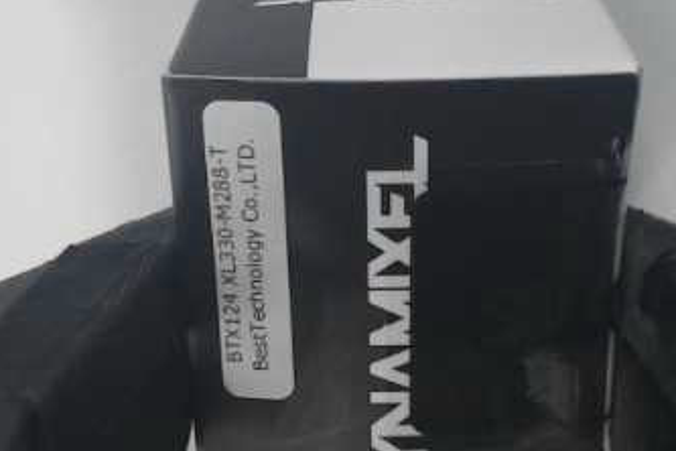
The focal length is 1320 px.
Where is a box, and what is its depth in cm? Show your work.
Location: (398, 118)
Edge pixels: (177, 245), (614, 245)
Size in pixels = 614 − 177 = 437 px
Real size ≈ 4.4 cm
Depth = focal length × real size / size in pixels = 1320 × 4.4 / 437 = 13.3 cm
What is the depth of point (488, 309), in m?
0.134
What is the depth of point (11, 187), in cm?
19.6
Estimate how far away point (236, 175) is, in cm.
12.8
